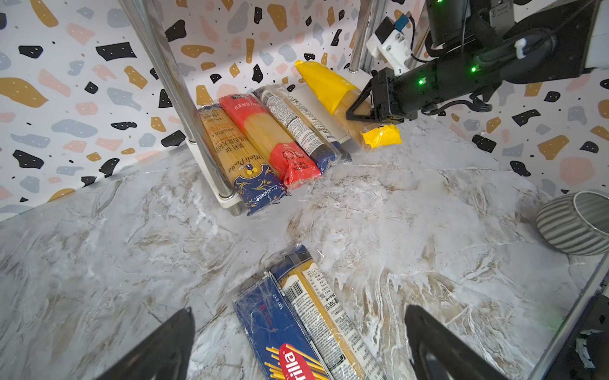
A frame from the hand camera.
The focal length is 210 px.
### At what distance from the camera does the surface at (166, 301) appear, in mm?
about 354 mm

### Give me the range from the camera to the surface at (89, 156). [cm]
about 46.2 cm

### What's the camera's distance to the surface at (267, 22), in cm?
about 50.0 cm

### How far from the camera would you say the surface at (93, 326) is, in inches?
about 13.2 in

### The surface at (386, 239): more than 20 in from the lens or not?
no

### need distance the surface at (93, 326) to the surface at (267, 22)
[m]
about 0.648 m

